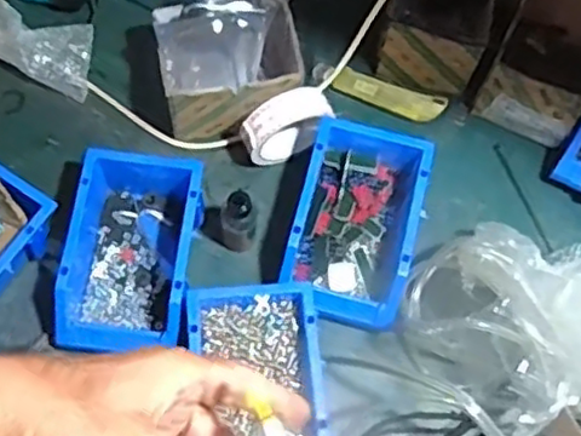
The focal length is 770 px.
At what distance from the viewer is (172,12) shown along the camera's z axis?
77.6 cm

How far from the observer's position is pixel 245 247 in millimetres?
774

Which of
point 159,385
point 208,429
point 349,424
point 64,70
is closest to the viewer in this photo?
point 159,385

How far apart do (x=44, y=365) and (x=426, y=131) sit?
1.916 ft

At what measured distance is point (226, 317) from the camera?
2.304ft

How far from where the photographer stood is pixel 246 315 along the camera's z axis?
0.705 m

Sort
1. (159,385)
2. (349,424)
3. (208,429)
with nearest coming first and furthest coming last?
(159,385), (208,429), (349,424)

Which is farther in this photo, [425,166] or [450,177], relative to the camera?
[450,177]

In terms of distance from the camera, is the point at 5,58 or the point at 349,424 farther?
the point at 5,58

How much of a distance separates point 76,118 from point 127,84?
6.7 cm

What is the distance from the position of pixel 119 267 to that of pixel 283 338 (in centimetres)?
18.3

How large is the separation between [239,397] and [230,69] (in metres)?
0.455

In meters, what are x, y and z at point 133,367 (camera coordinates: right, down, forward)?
(-0.075, 0.071, 0.366)

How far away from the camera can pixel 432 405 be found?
2.407 ft

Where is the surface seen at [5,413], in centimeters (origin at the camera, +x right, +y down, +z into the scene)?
(-12.5, 8.5, 33.4)

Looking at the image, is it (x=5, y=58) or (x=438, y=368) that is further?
(x=5, y=58)

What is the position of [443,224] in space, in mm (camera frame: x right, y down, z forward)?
(160, 6, 818)

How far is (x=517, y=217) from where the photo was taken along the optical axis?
815 millimetres

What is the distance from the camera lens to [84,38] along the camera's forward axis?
82.6 cm

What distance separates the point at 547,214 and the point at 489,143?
0.096 meters

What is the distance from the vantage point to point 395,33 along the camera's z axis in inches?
31.43

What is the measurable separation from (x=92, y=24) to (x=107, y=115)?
0.340 feet

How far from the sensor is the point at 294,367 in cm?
69.6
